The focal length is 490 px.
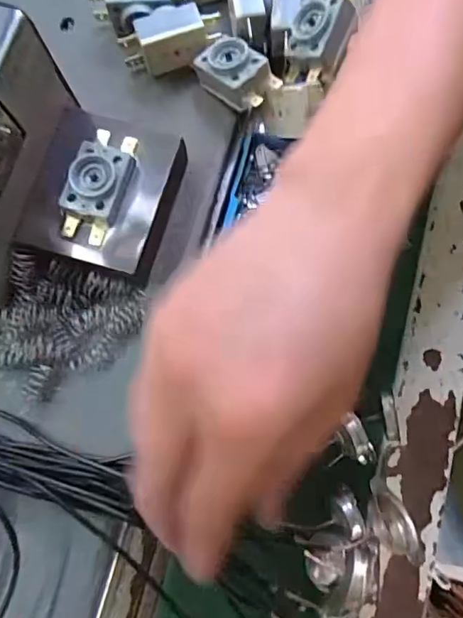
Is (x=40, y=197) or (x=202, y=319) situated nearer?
(x=202, y=319)

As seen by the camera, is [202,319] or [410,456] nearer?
[202,319]

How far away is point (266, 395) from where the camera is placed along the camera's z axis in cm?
15.0

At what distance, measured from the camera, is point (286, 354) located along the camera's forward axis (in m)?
0.152

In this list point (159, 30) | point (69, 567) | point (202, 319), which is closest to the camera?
point (202, 319)

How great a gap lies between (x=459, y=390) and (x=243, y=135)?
0.648 ft

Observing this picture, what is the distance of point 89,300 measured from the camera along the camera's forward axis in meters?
0.261

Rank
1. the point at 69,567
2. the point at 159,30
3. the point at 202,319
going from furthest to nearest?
the point at 159,30 → the point at 69,567 → the point at 202,319

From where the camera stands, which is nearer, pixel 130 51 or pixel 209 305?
pixel 209 305

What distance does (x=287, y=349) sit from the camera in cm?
15.3

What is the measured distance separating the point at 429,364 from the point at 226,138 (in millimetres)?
180

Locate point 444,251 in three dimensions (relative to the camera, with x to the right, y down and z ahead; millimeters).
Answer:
(132, -36, 301)

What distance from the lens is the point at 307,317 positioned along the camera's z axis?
0.508 ft

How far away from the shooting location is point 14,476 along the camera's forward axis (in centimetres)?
24.4

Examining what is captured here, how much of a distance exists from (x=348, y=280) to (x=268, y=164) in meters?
0.164

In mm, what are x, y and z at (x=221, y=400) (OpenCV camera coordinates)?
(-3, 29, 154)

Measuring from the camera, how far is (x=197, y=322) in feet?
0.537

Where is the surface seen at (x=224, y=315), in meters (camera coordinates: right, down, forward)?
(-0.002, 0.002, 0.160)

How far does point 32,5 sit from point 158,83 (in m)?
0.112

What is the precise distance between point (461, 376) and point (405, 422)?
0.044 m

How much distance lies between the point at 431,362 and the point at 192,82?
0.719 feet

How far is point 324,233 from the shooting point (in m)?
0.163

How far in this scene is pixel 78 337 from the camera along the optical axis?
260 mm
